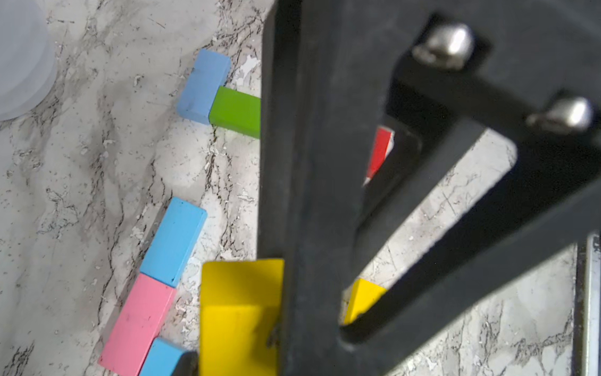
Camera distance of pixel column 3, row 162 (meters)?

Around 0.267 m.

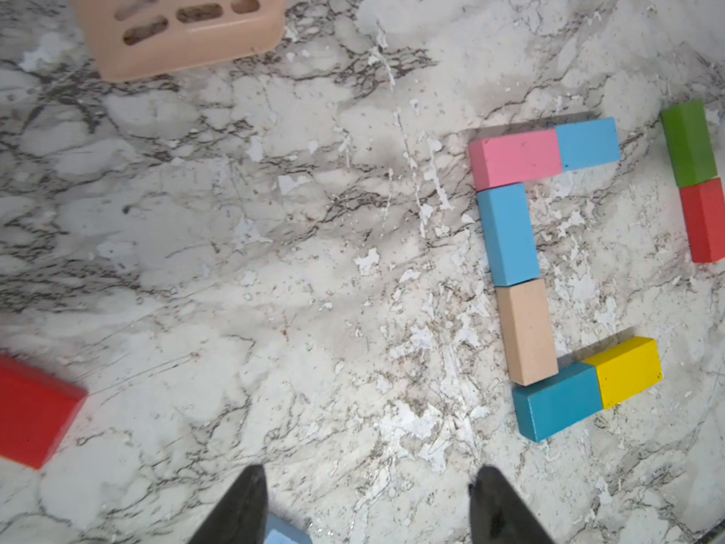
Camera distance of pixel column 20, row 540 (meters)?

Around 0.181 m.

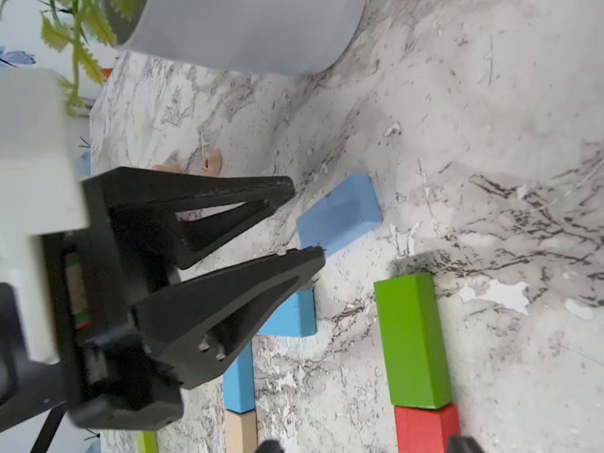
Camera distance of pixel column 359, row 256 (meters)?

Around 0.237 m.

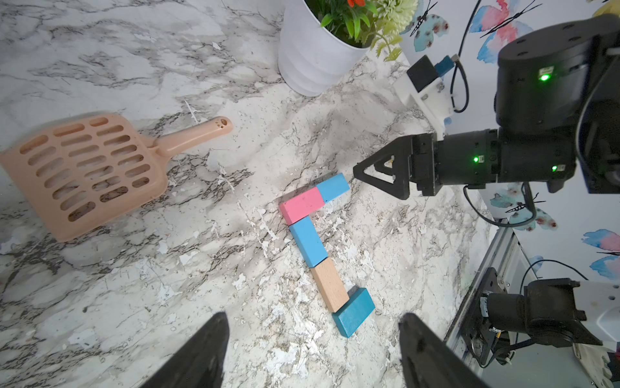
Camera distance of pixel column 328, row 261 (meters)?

Around 0.291 m.

